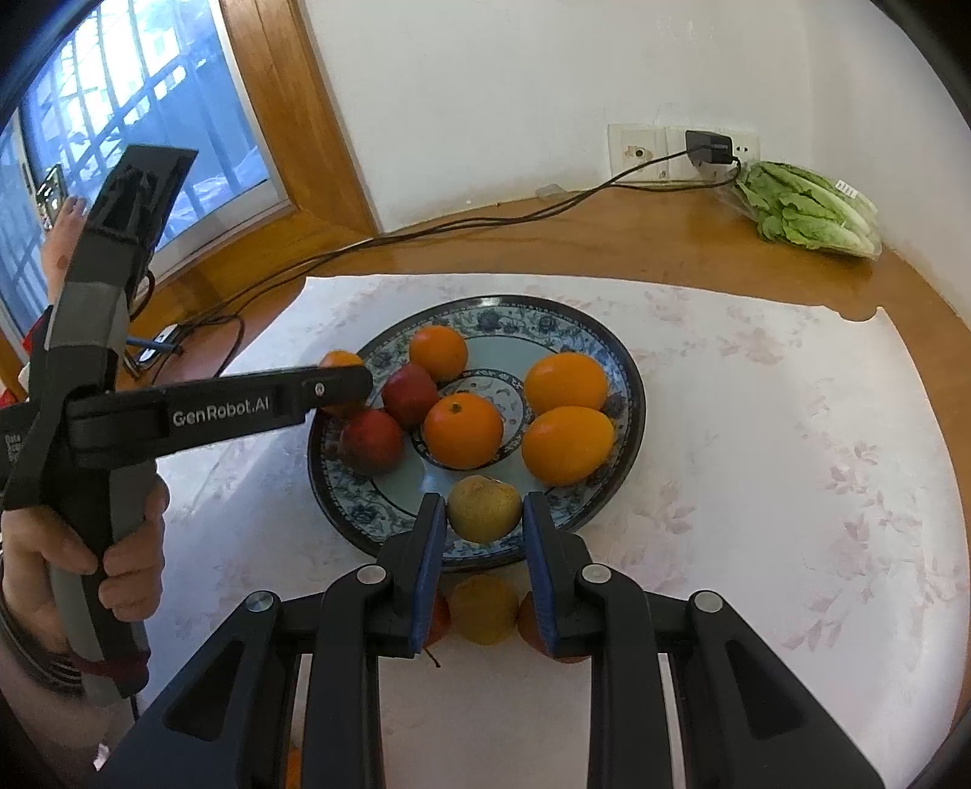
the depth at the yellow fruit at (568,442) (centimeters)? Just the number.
14.3
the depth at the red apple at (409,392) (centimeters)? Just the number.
18.3
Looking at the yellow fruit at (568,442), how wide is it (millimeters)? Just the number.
38
